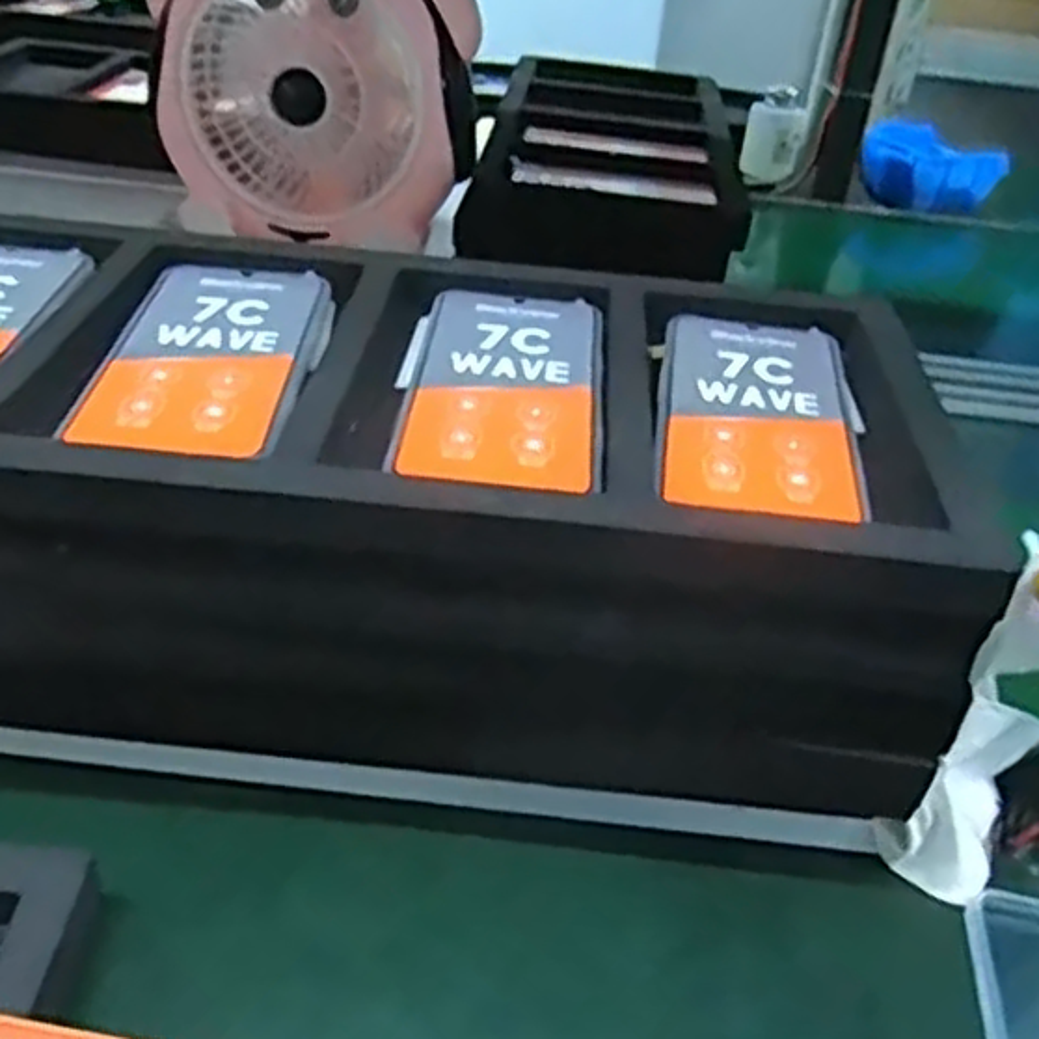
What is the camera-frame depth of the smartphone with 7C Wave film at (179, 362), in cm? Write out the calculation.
Edges: (60, 438), (326, 281)
Physical size across the line of sight ~ 12.9 cm
Apparent size = sqrt((326 - 60)**2 + (438 - 281)**2) = 309 px
Focal length ~ 1100 px
Distance = focal length * physical size / apparent size = 1100 * 12.9 / 309 = 45.9 cm
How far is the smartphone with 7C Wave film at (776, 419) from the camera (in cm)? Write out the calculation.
Edges: (658, 427), (856, 427)
Physical size across the line of sight ~ 8.1 cm
Apparent size = 856 - 658 = 198 px
Distance = focal length * physical size / apparent size = 1100 * 8.1 / 198 = 45.0 cm
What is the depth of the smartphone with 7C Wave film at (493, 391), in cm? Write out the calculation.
Edges: (387, 452), (597, 450)
Physical size across the line of sight ~ 8.6 cm
Apparent size = sqrt((597 - 387)**2 + (452 - 450)**2) = 210 px
Distance = focal length * physical size / apparent size = 1100 * 8.6 / 210 = 45.0 cm
